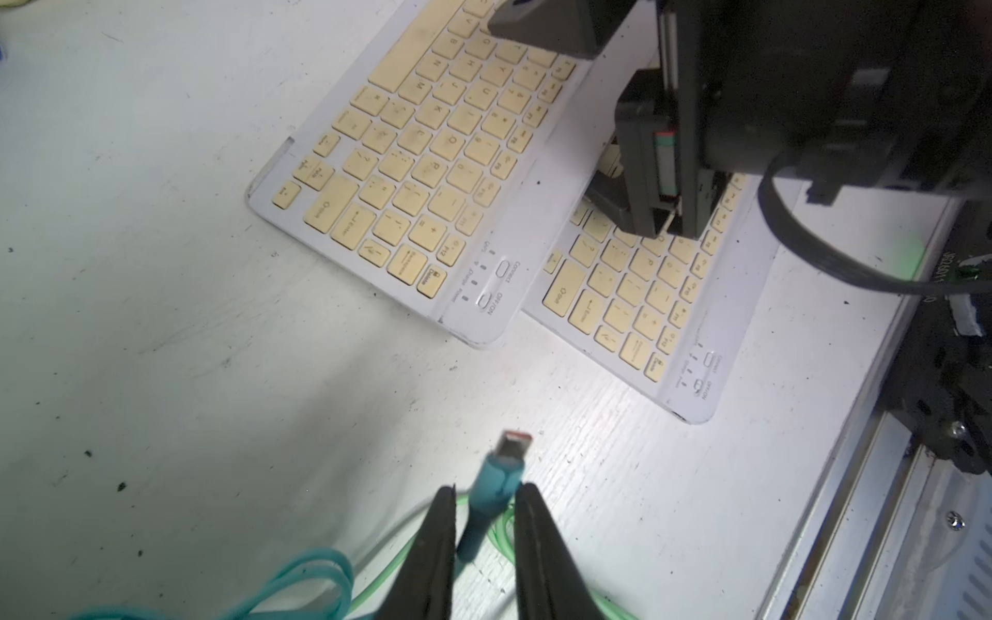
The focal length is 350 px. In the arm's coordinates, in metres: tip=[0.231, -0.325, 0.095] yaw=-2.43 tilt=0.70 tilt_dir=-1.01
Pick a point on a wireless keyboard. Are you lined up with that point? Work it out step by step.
Wireless keyboard: at (429, 179)
Spot straight below the gripper: (468, 451)
Offset right in the picture ≈ -0.024 m
Offset up in the picture ≈ 0.134 m
Picture right, in the arm's axes = (cos(yaw), sin(yaw)) = (cos(-2.43), sin(-2.43)) = (-0.757, -0.653)
Picture up, in the arm's axes = (-sin(yaw), cos(yaw)) = (0.653, -0.757)
Move = offset right × picture right + offset up × picture up = -0.024 × (-0.757, -0.653) + 0.134 × (0.653, -0.757) = (0.106, -0.086) m
Target = tip + move = (0.231, -0.325) + (0.106, -0.086) = (0.337, -0.411) m
Distance to move = √(0.106² + (-0.086)²) = 0.136 m
Lined up (within 0.02 m)? 0.136 ≥ 0.02, so no
